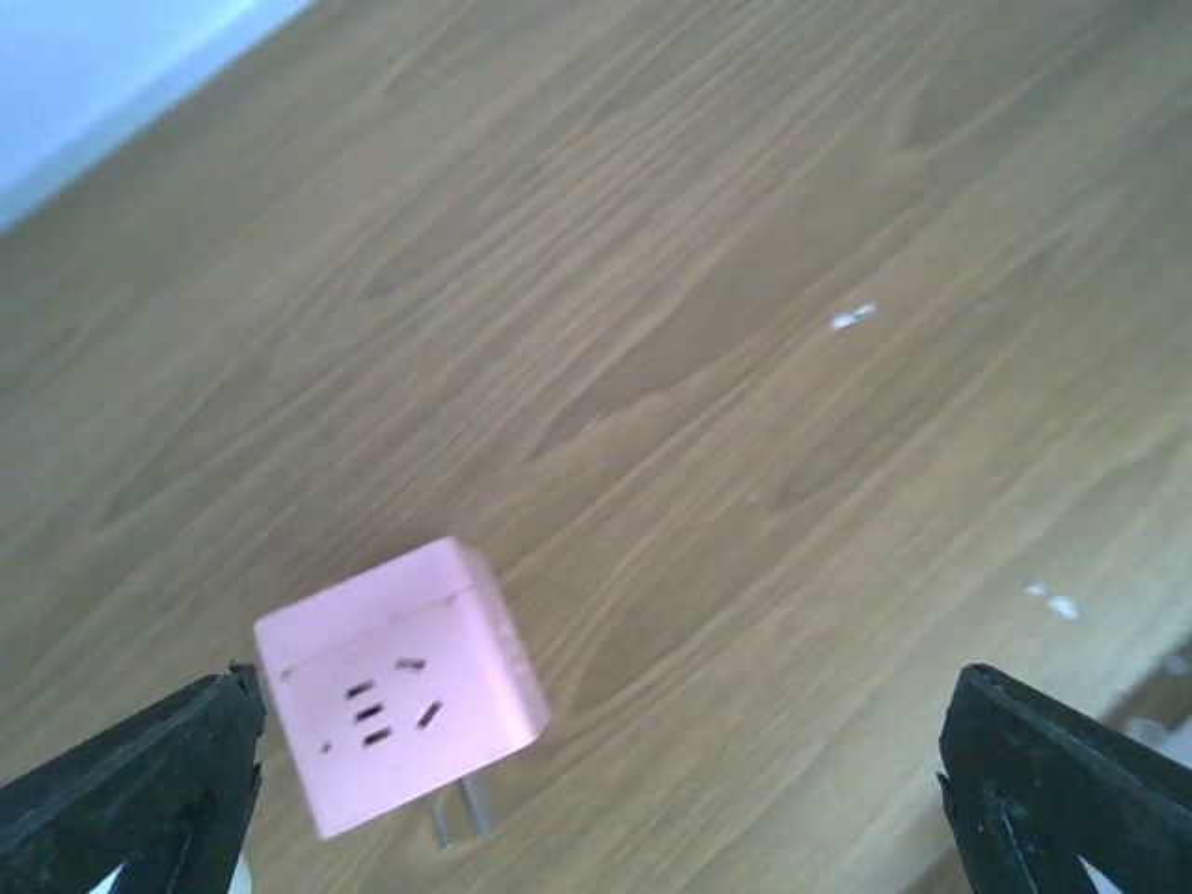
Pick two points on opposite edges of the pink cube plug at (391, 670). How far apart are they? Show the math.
Real size ≈ 5.8 cm
Opposite edges: (351, 579), (442, 786)
Size in the image = √((442 − 351)² + (786 − 579)²) = 226 px
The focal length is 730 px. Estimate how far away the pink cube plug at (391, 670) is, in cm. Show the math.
Distance from the camera = focal length × real size ÷ size in the image = 730 × 5.8 ÷ 226 = 18.7 cm
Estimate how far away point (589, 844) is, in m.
0.232
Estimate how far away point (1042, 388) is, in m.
0.266
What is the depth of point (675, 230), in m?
0.284
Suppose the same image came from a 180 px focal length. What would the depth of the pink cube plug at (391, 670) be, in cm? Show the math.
Distance from the camera = focal length × real size ÷ size in the image = 180 × 5.8 ÷ 226 = 4.6 cm
